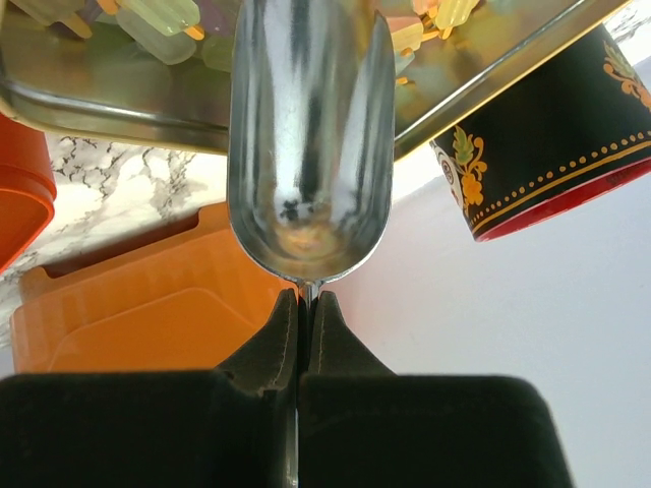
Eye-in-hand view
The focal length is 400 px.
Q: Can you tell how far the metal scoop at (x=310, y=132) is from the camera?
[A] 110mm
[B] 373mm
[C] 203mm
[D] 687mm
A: [A]
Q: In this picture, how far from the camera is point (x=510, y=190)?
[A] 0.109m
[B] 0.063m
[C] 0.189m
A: [C]
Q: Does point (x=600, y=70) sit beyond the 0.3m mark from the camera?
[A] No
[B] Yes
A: [A]
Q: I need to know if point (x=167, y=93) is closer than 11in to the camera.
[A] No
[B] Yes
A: [B]
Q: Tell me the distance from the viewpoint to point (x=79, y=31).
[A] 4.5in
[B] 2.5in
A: [A]
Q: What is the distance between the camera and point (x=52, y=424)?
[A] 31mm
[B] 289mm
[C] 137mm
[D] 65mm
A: [A]
